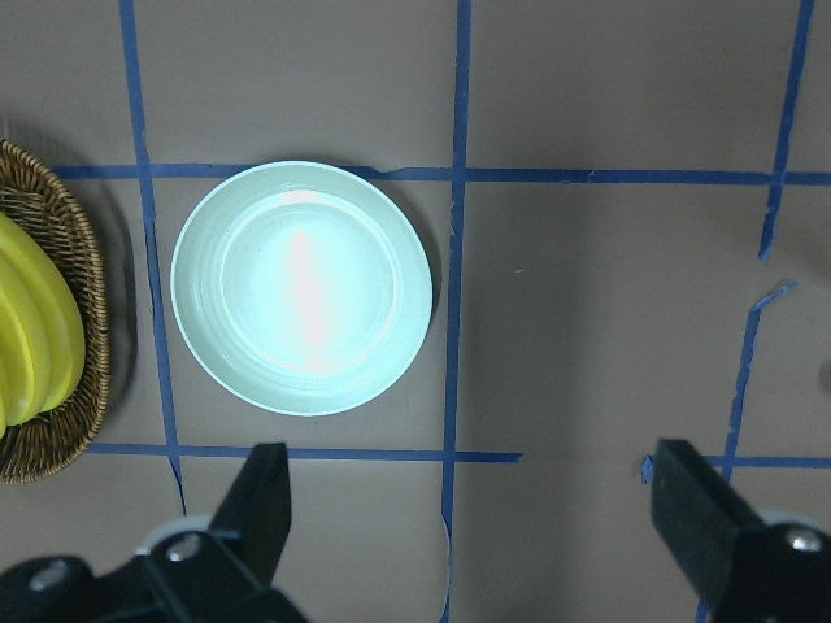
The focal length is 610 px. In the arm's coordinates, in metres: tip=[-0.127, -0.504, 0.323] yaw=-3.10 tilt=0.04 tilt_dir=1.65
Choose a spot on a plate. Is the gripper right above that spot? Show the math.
Plate: at (301, 291)
Spot straight below the gripper: (449, 256)
Error right in the picture ≈ -0.115 m
Error up in the picture ≈ -0.025 m
Picture right, in the arm's axes = (cos(yaw), sin(yaw)) = (cos(-3.10), sin(-3.10)) = (-0.999, -0.042)
Picture up, in the arm's axes = (-sin(yaw), cos(yaw)) = (0.042, -0.999)
Move = error right × picture right + error up × picture up = -0.115 × (-0.999, -0.042) + (-0.025) × (0.042, -0.999) = (0.114, 0.030) m
New position = tip + move = (-0.127, -0.504) + (0.114, 0.030) = (-0.013, -0.474) m
Length of the move = √(0.114² + 0.030²) = 0.118 m
Lined up (within 0.02 m)? 0.118 ≥ 0.02, so no
